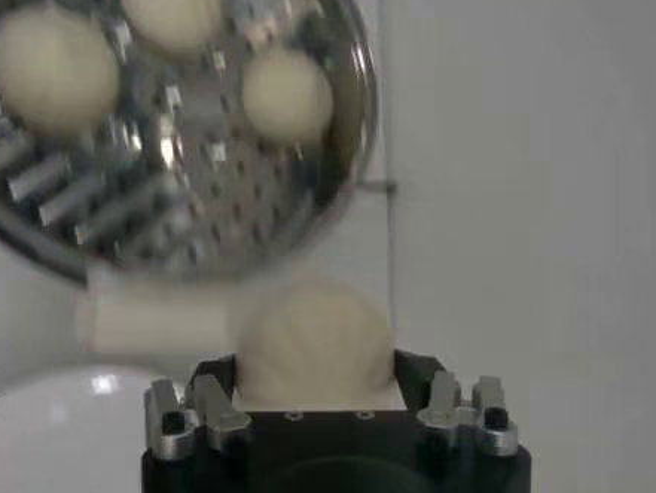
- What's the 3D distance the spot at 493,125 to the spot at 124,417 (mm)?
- 462mm
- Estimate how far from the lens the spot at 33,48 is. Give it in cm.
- 27.9cm
